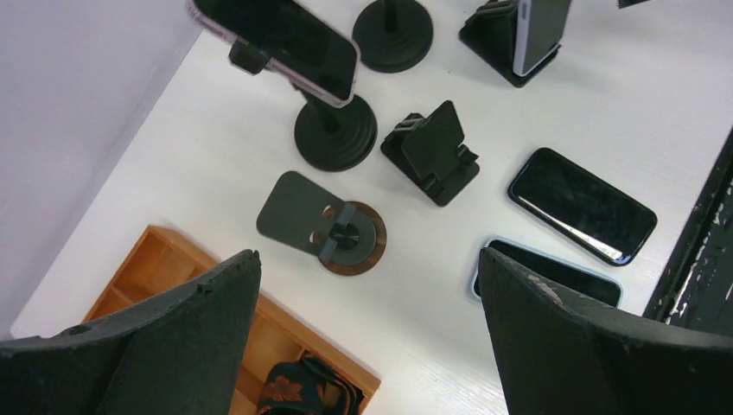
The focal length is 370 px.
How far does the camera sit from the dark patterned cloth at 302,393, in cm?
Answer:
36.0
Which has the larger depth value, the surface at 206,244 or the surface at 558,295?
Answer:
surface at 206,244
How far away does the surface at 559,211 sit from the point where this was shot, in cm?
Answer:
42.4
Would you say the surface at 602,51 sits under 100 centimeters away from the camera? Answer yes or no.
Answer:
Yes
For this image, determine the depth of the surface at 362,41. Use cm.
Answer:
50.7
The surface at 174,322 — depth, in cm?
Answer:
8.4
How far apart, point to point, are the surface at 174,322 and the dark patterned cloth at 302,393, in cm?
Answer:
31.7
